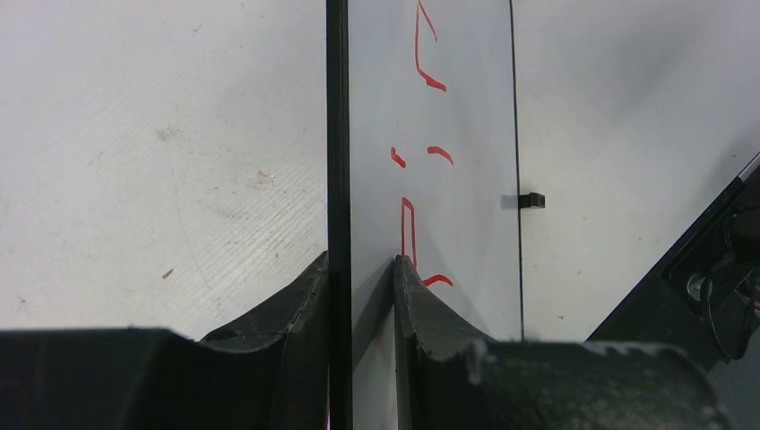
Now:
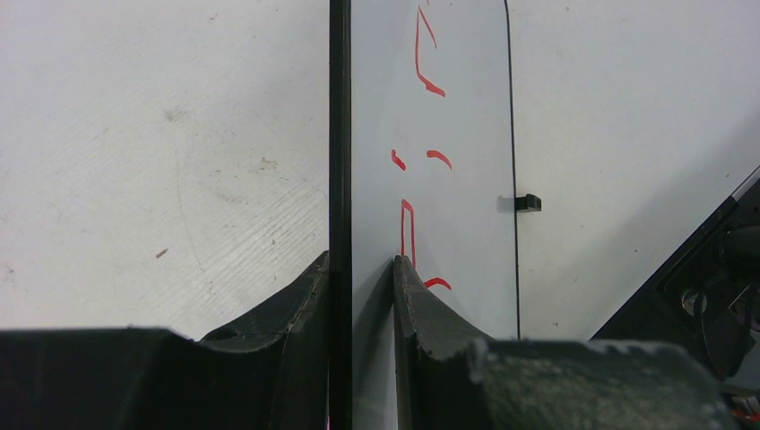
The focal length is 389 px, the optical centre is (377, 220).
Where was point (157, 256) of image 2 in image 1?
[163, 277]
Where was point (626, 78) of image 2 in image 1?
[629, 61]
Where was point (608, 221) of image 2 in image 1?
[612, 212]
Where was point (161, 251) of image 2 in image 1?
[167, 271]
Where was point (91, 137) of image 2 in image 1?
[87, 163]
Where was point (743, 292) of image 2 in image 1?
[749, 274]
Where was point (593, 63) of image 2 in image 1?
[594, 47]
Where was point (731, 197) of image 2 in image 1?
[738, 178]
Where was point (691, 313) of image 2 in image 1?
[697, 299]
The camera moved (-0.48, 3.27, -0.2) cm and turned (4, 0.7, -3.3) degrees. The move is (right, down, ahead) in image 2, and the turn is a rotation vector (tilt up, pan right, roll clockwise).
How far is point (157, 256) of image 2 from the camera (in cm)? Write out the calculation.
In image 1: (163, 277)
Lens distortion: small
With the camera's turn undone = (163, 277) rotated by (-4, -0.7, 3.3) degrees = (150, 293)
Shift in y = 293 - 256 = 37 px
Pixels from centre = 293 - 220 = 73 px
Depth = (focal length * move down - pixels from centre * move ahead) / shift = (389 * 3.27 - 73 * (-0.2)) / 37 = (1272.03 - (-14.6)) / 37 = 1286.63 / 37 = 34.8 cm
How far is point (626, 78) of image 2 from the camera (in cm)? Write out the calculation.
In image 1: (629, 61)
Lens distortion: small
With the camera's turn undone = (629, 61) rotated by (-4, -0.7, 3.3) degrees = (624, 107)
Shift in y = 107 - 78 = 29 px
Pixels from centre = 107 - 220 = -113 px
Depth = (focal length * move down - pixels from centre * move ahead) / shift = (389 * 3.27 - (-113) * (-0.2)) / 29 = (1272.03 - 22.6) / 29 = 1249.43 / 29 = 43.1 cm
